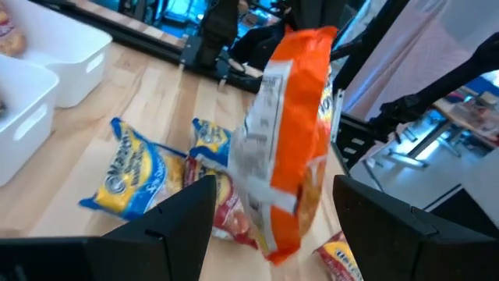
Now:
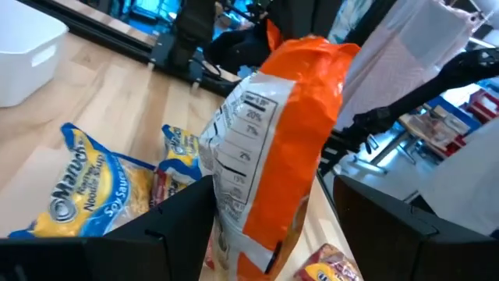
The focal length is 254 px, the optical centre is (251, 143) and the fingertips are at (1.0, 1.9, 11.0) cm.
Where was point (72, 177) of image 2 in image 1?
[121, 160]
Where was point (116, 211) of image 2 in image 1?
[156, 189]
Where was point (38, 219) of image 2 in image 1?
[99, 191]
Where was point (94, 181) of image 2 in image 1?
[137, 164]
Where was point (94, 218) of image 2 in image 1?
[139, 192]
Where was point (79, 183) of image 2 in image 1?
[126, 165]
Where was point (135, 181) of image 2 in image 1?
[170, 166]
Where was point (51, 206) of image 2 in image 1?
[106, 181]
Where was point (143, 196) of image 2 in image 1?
[177, 178]
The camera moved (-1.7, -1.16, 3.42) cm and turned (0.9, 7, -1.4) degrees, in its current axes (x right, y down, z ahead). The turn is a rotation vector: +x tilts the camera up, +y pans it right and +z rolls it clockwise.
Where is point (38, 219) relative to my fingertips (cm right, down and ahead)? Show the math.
Match in image 1: (99, 191)
Lens distortion: small
With the camera's turn undone = (99, 191) rotated by (-0.9, -7, 1.4) degrees = (51, 195)
Disparity in y = 195 − 219 = -24 px
Pixels from centre = 195 − 143 = 52 px
Depth = (focal length × move down − pixels from centre × move ahead) / disparity = (254 × (-1.16) − 52 × 3.42) / (-24) = (-294.64 − 177.84) / (-24) = -472.48 / (-24) = 19.7 cm
Right of the camera ≈ -16.8 cm
Down from the camera ≈ 6.0 cm
Offset = (right, down, depth) − fingertips = (-16.8, 6.0, 19.7) − (1.0, 1.9, 11.0) = (-17.8, 4.1, 8.7) cm
Is that point where the fingertips would close? no
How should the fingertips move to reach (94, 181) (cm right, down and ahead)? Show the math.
Match in image 1: (137, 164)
Lens distortion: small
With the camera's turn undone = (137, 164) rotated by (-0.9, -7, 1.4) degrees = (97, 166)
Disparity in y = 166 − 181 = -15 px
Pixels from centre = 166 − 143 = 23 px
Depth = (focal length × move down − pixels from centre × move ahead) / disparity = (254 × (-1.16) − 23 × 3.42) / (-15) = (-294.64 − 78.66) / (-15) = -373.3 / (-15) = 24.9 cm
Right of the camera ≈ -15.6 cm
Down from the camera ≈ 3.8 cm
Offset = (right, down, depth) − fingertips = (-15.6, 3.8, 24.9) − (1.0, 1.9, 11.0) = (-16.6, 1.9, 13.9) cm
Is that point where the fingertips would close? no
